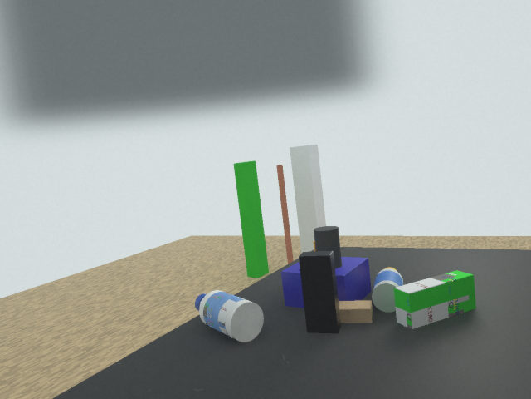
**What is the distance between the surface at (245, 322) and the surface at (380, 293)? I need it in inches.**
8.3 in.

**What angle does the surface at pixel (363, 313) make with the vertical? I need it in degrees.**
1°.

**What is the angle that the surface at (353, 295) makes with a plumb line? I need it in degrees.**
0°.

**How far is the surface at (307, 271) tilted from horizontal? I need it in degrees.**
90°.

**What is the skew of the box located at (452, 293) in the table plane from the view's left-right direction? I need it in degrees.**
22°.

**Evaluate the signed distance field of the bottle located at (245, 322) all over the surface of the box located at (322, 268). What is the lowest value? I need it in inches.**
2.4 in.

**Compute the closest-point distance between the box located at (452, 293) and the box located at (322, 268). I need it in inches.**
3.1 in.

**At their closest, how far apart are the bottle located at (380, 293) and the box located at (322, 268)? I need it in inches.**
2.8 in.

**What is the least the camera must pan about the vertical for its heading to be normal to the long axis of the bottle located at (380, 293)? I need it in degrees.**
72°.

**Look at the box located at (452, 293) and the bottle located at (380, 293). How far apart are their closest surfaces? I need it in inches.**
0.9 in.

